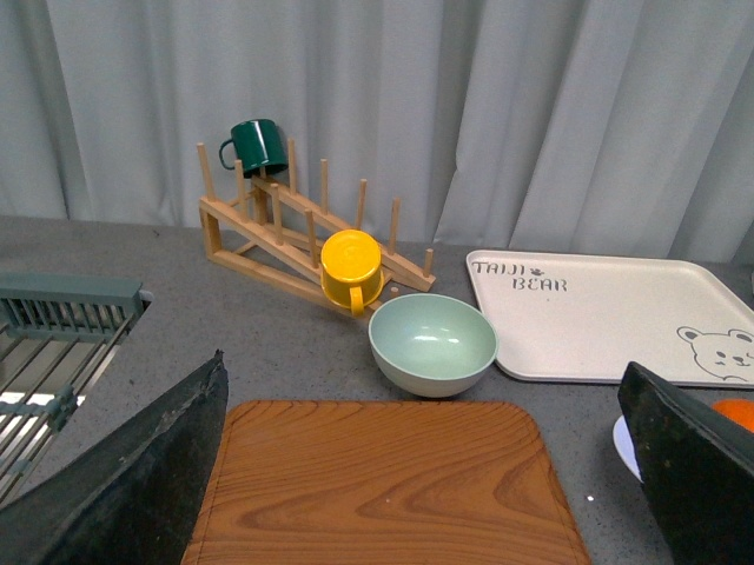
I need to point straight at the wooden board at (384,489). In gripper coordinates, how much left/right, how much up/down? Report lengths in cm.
Shift 0.3 cm left and 27.4 cm down.

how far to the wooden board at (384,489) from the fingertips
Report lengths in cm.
Something like 32.7 cm.

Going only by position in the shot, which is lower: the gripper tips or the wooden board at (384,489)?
In the shot, the wooden board at (384,489) appears lower than the gripper tips.

